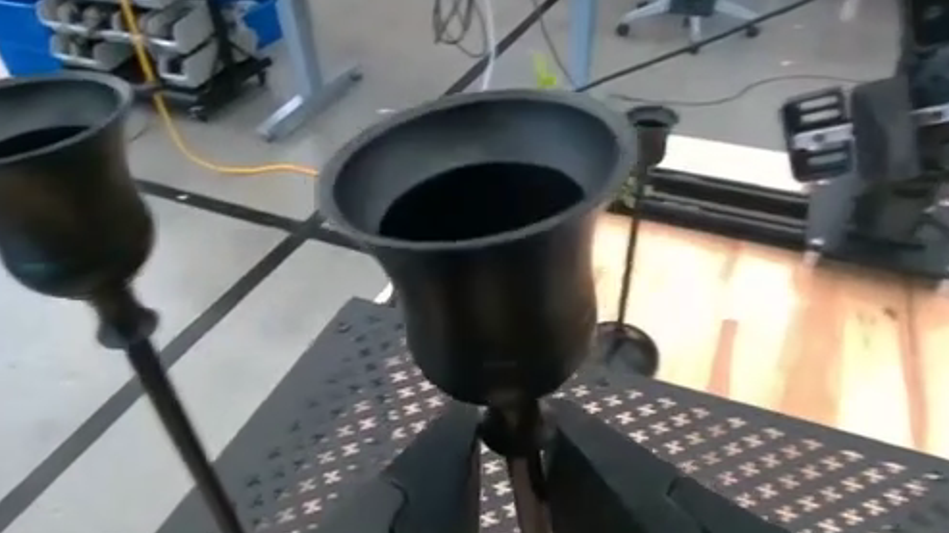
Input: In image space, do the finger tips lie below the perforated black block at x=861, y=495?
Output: no
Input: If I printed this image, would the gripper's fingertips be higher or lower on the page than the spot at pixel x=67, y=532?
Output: higher
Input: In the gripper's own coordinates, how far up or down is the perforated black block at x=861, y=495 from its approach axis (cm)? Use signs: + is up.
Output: -10.0
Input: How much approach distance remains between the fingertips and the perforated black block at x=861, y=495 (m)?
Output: 0.120
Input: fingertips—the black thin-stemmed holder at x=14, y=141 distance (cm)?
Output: 9.3
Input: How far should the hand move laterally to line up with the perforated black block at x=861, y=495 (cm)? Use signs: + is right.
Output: +15.7
